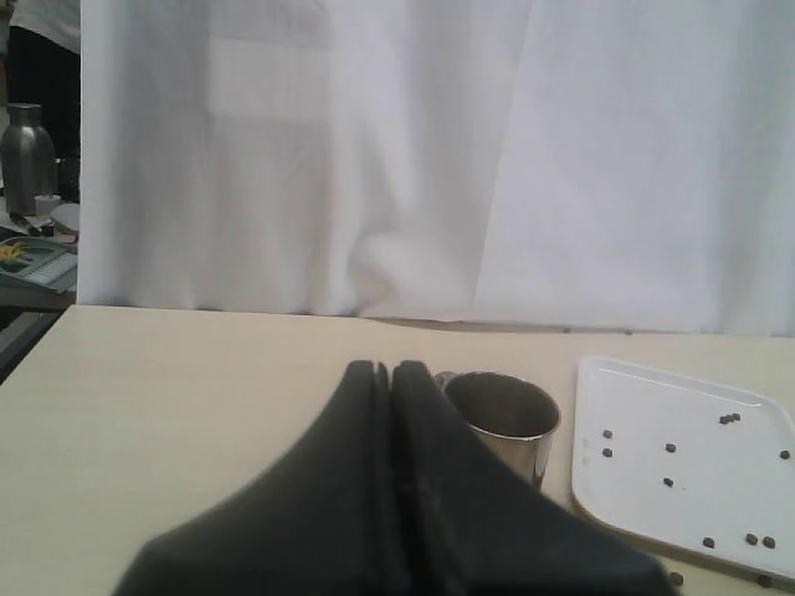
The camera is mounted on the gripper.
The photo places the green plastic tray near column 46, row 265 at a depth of 746 mm.
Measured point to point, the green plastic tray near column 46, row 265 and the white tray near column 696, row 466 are 729 mm apart.
